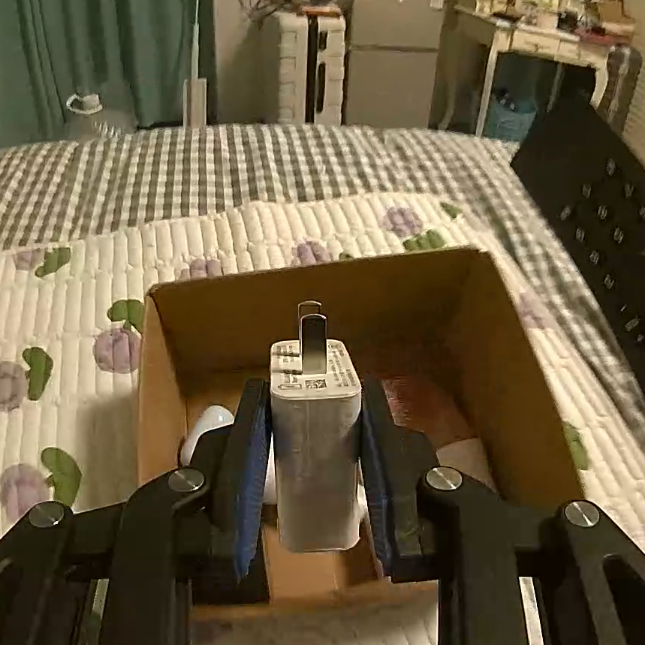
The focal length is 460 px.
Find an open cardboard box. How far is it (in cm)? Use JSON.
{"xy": [524, 363], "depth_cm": 24.8}
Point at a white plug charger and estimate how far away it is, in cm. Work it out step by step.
Position in the image: (315, 438)
Edge pixels: (272, 427), (358, 426)
Span in pixels = sqrt((358 - 272)^2 + (427 - 426)^2) = 86 px
Actual span: about 2.0 cm
Distance from the camera = focal length * actual span / span in pixels = 460 * 2.0 / 86 = 10.7 cm
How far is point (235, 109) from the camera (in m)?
2.124
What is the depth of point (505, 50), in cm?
170.1
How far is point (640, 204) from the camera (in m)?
0.110
